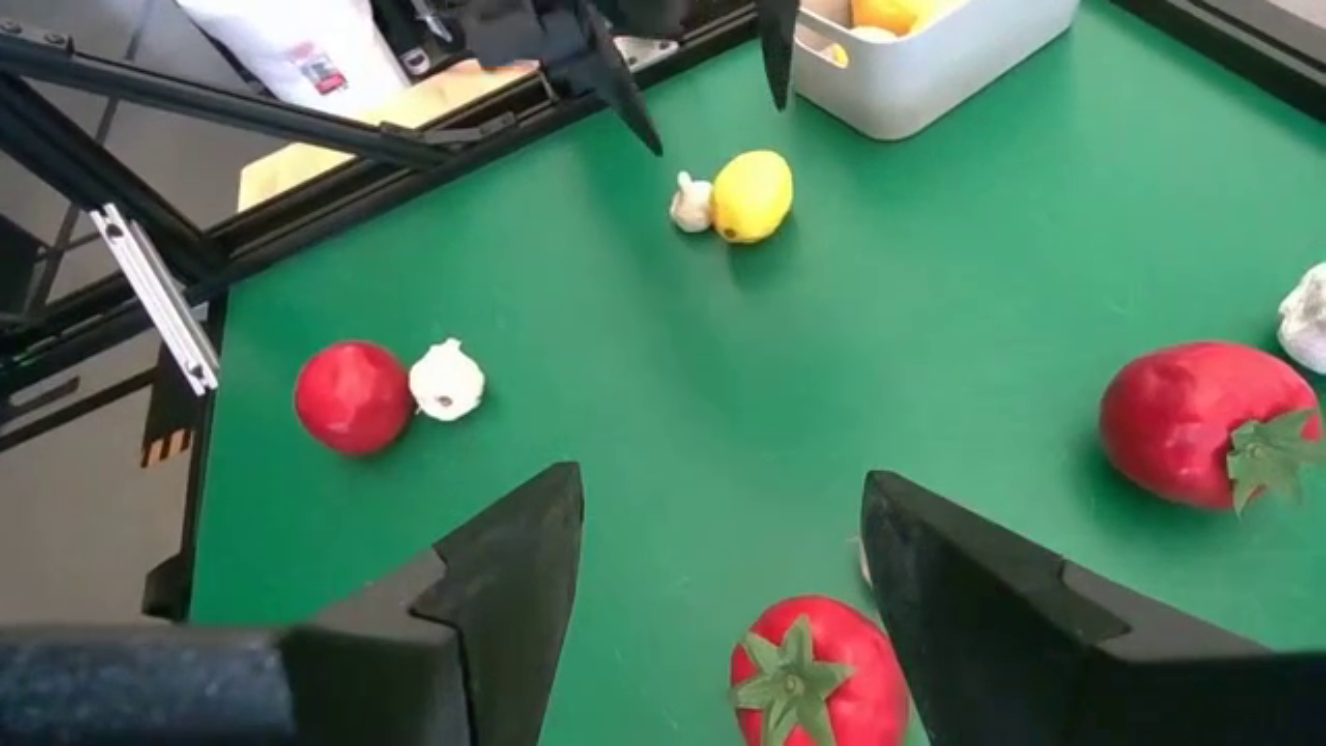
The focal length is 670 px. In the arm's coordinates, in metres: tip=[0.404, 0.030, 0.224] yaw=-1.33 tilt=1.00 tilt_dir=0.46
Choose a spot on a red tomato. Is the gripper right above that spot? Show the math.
Red tomato: at (815, 664)
Where the gripper would land: (845, 675)
Error right in the picture ≈ -0.010 m
Error up in the picture ≈ 0.005 m
Picture right, in the arm's axes = (cos(yaw), sin(yaw)) = (cos(-1.33), sin(-1.33)) = (0.238, -0.971)
Picture up, in the arm's axes = (-sin(yaw), cos(yaw)) = (0.971, 0.238)
Move = error right × picture right + error up × picture up = -0.010 × (0.238, -0.971) + 0.005 × (0.971, 0.238) = (0.002, 0.011) m
New position = tip + move = (0.404, 0.030) + (0.002, 0.011) = (0.406, 0.041) m
Distance to move = √(0.002² + 0.011²) = 0.011 m
Lined up (within 0.02 m)? 0.011 < 0.02, so yes
